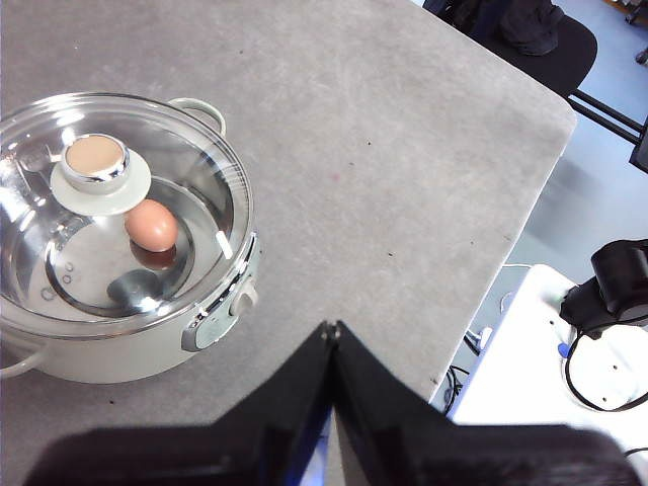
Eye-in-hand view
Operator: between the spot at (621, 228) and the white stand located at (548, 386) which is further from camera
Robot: the spot at (621, 228)
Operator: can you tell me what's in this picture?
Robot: a brown egg and a round knob show on or through the clear lid of a pale pot on a grey table, with a dark gripper at the bottom and a dark seat and white equipment off to the side.
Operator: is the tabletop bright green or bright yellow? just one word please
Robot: grey
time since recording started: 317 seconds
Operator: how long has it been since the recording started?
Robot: 317 seconds
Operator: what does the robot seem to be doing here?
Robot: it looks like it's working with an egg and a lidded pot.
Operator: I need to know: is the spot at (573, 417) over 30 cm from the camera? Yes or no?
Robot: yes
